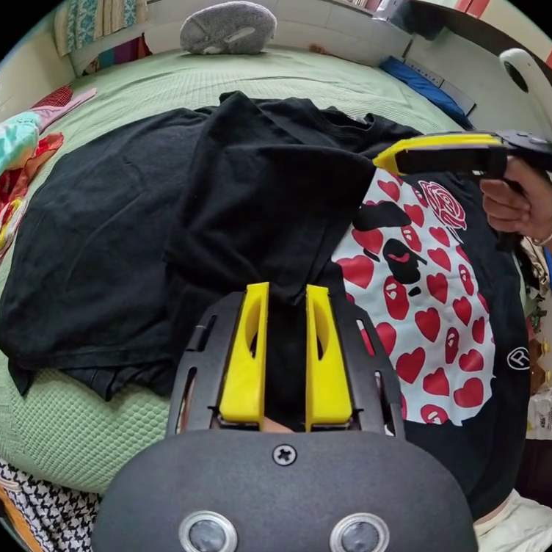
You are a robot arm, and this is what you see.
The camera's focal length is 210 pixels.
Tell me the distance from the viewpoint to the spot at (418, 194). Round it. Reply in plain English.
0.31m, roughly.

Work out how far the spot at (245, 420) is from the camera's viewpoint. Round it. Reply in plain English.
Estimated at 0.06m.

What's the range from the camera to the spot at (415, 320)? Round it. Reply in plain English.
Around 0.21m.

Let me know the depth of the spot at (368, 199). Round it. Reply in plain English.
0.28m.

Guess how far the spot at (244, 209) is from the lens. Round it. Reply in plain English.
Maybe 0.22m.

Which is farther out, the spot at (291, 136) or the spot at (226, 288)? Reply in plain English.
Farther: the spot at (291, 136)

